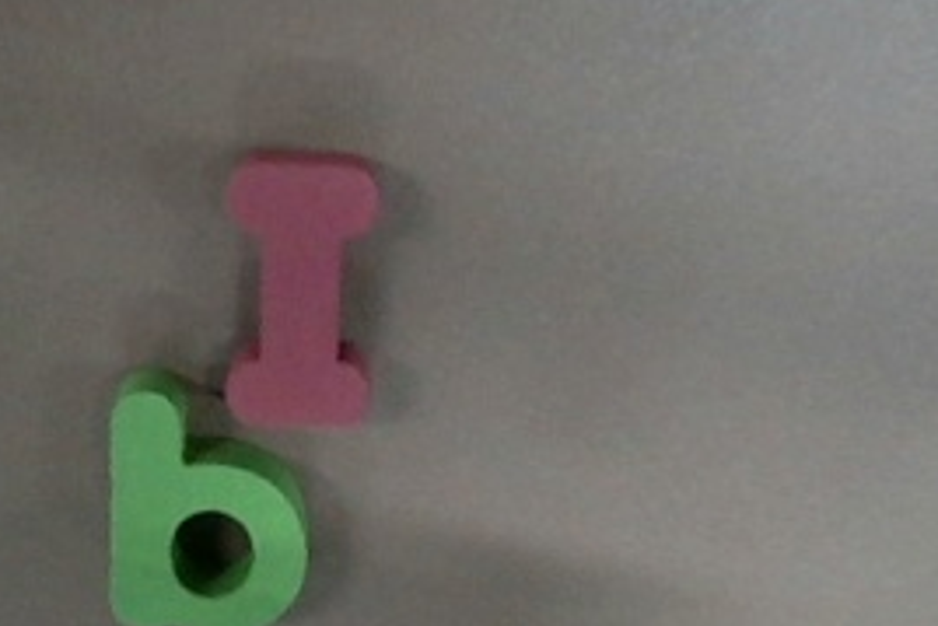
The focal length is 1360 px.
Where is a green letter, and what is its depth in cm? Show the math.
Position in the image: (208, 515)
Edge pixels: (113, 503), (302, 503)
Size in the image = 302 - 113 = 189 px
Real size ≈ 2.3 cm
Distance = focal length * real size / size in the image = 1360 * 2.3 / 189 = 16.6 cm
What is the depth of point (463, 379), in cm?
16.4
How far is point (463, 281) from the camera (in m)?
0.160
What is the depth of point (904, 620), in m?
0.172
